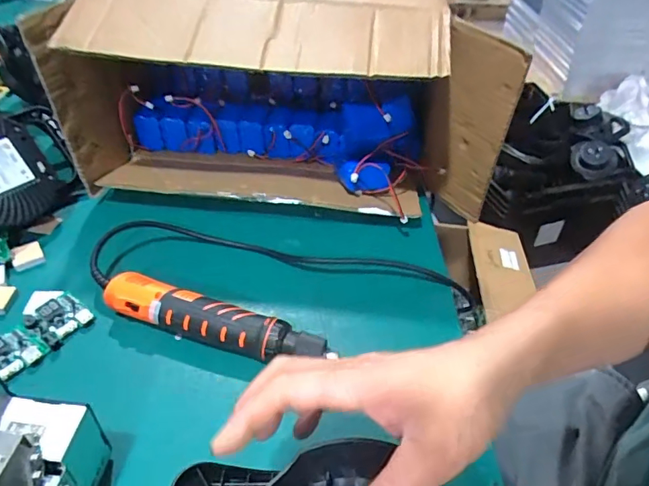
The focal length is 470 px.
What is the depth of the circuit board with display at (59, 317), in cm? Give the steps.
Edge pixels: (37, 335), (82, 303)
Physical size ≈ 5.5 cm
Size in the image = √((82 − 37)² + (335 − 303)²) = 55 px
Distance = focal length × physical size / size in the image = 470 × 5.5 / 55 = 47.0 cm
